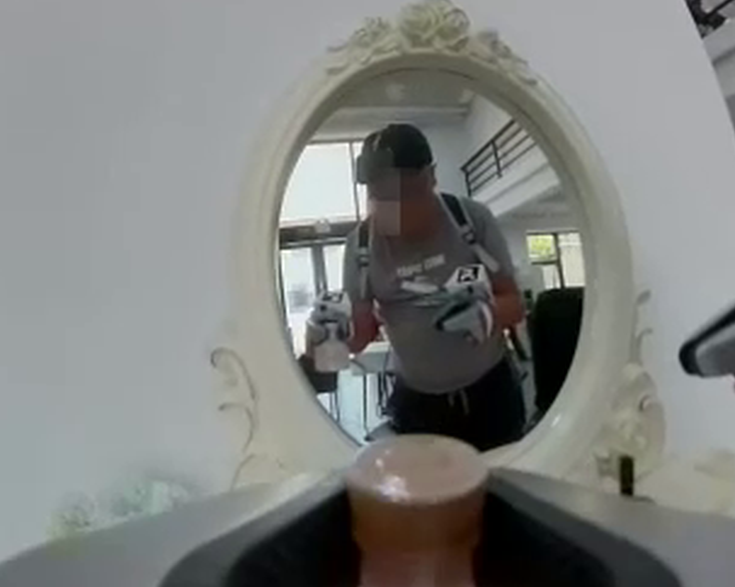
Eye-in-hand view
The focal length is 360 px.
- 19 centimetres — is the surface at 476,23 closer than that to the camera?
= No.
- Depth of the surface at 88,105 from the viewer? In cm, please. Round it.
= 39
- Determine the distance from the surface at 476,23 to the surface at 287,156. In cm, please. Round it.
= 35
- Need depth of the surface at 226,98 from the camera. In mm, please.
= 406
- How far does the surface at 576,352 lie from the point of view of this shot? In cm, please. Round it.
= 51
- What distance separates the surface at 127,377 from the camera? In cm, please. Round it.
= 39
